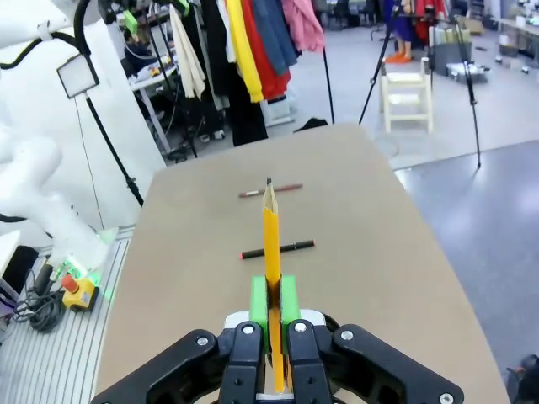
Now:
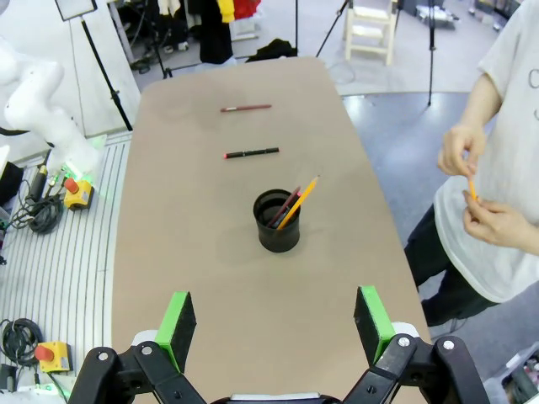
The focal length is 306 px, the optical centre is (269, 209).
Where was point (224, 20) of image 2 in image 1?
[253, 100]
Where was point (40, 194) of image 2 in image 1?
[44, 288]
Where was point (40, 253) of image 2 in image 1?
[37, 353]
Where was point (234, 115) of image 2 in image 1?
[256, 201]
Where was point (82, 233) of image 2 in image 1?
[82, 338]
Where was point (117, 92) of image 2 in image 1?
[133, 179]
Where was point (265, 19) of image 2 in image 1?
[299, 100]
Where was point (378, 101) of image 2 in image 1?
[426, 171]
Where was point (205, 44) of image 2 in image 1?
[236, 127]
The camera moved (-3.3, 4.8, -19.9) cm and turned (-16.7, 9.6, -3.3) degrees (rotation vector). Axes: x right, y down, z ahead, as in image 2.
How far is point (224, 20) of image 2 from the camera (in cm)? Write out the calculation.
In image 1: (253, 100)
Lens distortion: too large to triangulate
Depth by eye ~ 157.0 cm
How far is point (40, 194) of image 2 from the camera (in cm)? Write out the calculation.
In image 1: (44, 288)
Lens distortion: too large to triangulate
Depth by eye ~ 87.0 cm
